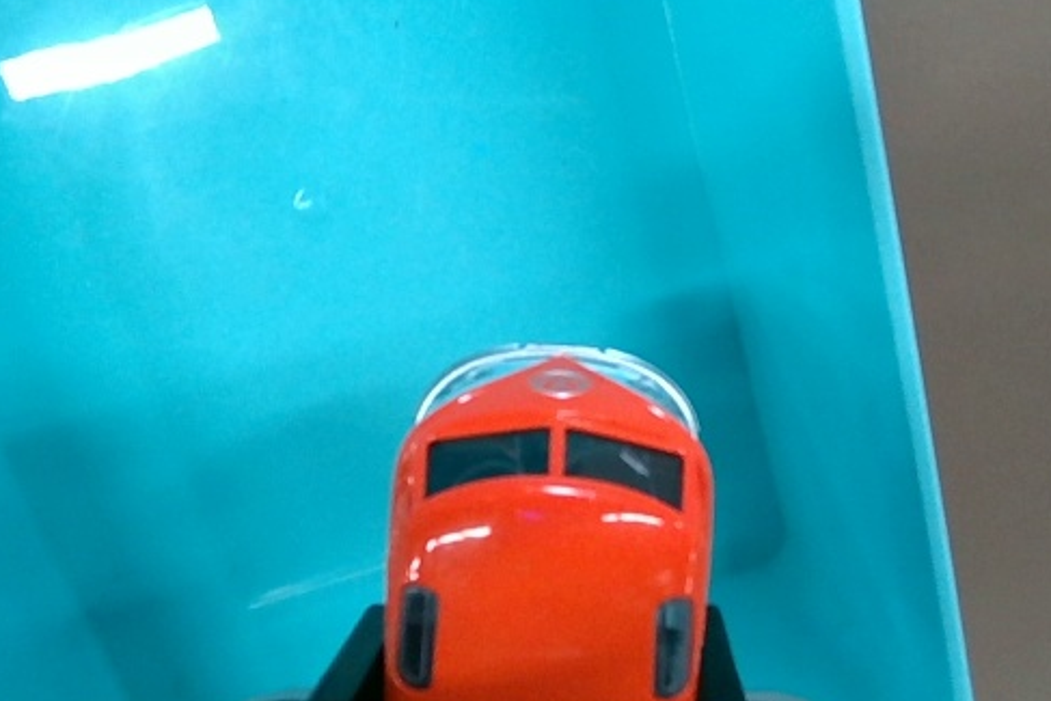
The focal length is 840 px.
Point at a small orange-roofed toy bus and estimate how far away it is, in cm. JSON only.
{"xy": [549, 518], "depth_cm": 10.9}
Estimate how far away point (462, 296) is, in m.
0.247
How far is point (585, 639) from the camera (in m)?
0.110
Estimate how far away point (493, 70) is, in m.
0.232
